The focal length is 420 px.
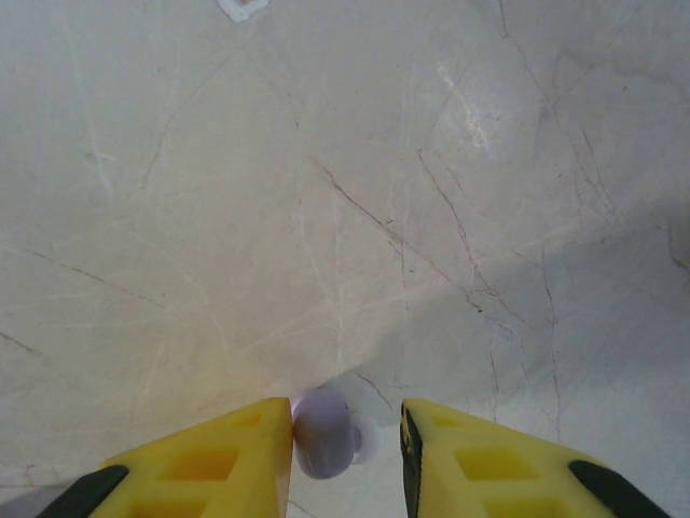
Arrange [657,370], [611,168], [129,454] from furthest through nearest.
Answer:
[657,370], [611,168], [129,454]

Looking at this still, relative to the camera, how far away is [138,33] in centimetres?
6.5

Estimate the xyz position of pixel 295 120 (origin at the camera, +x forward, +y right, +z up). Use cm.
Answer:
(7.9, -0.8, 2.6)

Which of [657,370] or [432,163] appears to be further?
[657,370]

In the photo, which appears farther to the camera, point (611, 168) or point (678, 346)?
point (678, 346)

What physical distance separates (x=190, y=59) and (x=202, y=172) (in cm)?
1.8

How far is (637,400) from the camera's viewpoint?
16.9 cm

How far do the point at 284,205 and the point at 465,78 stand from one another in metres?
0.047

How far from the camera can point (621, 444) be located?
6.95 inches

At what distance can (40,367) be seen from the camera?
0.077 meters

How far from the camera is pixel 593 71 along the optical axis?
0.103 metres

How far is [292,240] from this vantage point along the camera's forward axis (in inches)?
3.44

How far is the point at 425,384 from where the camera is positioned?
0.118m

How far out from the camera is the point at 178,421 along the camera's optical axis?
92 millimetres

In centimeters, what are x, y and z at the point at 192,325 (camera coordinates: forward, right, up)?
(8.5, -3.0, -1.3)

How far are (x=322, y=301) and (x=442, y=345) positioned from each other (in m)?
0.040

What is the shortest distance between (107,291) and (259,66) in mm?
49
